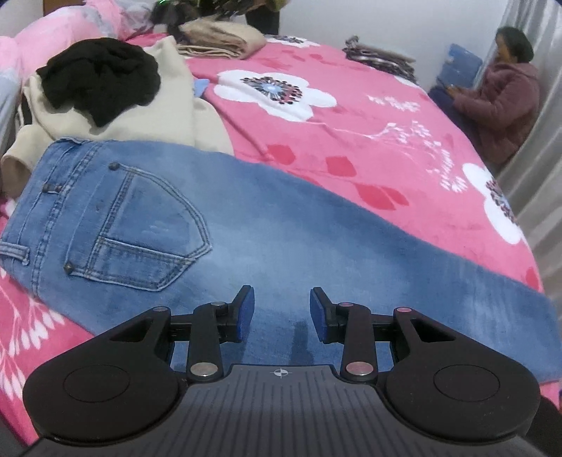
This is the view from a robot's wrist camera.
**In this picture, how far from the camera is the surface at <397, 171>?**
Approx. 14.6 inches

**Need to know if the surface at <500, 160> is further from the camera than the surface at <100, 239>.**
Yes

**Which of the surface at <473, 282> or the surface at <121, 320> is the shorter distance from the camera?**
The surface at <121, 320>

